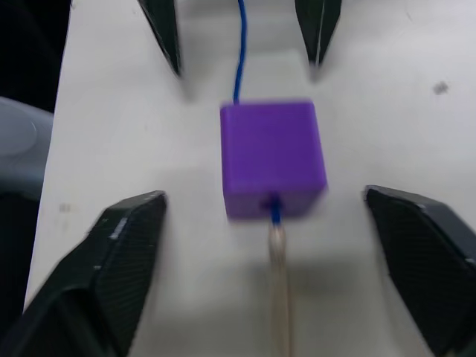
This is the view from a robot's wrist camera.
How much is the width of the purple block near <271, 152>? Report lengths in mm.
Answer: Approximately 29 mm.
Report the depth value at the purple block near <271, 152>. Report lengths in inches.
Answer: About 3.3 in from the camera.
